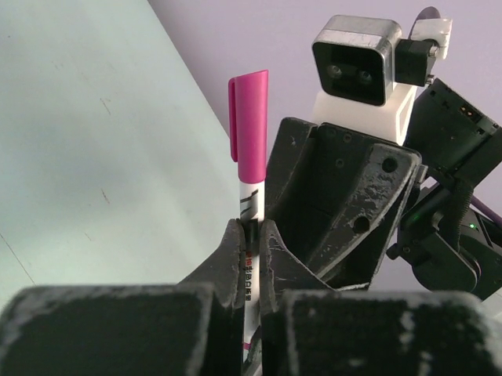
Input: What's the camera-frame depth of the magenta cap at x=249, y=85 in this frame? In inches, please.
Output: 4.6 inches
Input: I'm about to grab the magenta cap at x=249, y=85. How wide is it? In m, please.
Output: 0.014 metres
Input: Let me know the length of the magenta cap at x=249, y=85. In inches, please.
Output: 1.6 inches
